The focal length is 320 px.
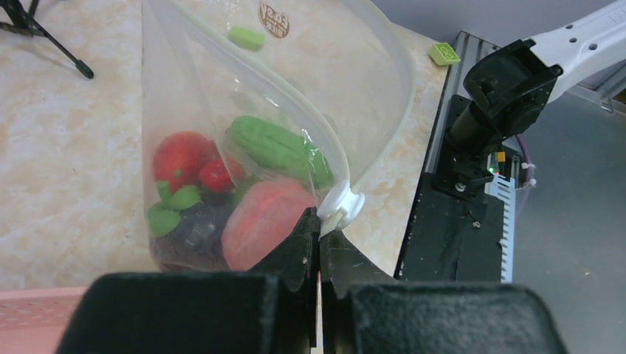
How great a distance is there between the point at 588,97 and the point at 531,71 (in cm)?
40.1

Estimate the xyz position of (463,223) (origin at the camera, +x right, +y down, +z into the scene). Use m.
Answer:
(0.180, 0.058, 0.395)

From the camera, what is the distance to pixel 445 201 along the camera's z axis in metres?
0.411

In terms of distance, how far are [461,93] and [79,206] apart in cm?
55.7

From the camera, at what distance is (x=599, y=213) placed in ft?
1.477

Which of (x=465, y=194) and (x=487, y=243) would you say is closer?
(x=487, y=243)

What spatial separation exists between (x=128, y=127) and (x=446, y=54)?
0.516 metres

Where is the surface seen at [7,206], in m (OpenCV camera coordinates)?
(-0.303, 0.028, 0.308)

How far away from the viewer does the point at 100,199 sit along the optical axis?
32.9cm

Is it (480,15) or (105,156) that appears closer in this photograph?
(105,156)

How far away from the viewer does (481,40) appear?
64.1cm

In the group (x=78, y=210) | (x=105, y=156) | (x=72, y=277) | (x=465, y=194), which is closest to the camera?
(x=72, y=277)

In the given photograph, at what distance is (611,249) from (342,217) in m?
0.498

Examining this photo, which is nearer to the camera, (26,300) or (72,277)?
(26,300)

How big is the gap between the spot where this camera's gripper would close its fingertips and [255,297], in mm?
118

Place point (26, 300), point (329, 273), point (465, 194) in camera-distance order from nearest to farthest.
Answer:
1. point (329, 273)
2. point (26, 300)
3. point (465, 194)

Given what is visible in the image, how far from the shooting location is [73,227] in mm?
309

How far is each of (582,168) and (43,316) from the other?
683 mm

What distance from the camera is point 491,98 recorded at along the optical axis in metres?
0.356

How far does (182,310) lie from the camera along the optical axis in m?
0.031

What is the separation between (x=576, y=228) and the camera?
0.428 meters

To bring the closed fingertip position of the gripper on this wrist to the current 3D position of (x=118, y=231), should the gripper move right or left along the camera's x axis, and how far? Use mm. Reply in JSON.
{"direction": "left", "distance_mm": 199}

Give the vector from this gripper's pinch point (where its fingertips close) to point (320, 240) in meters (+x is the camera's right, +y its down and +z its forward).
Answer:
(0.001, 0.001, -0.045)

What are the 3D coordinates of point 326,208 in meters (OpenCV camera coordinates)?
(0.003, 0.011, 0.110)

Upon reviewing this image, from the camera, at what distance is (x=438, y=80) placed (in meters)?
0.550

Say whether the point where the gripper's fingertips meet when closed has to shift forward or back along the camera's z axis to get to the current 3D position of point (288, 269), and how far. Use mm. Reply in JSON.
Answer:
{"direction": "back", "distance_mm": 69}
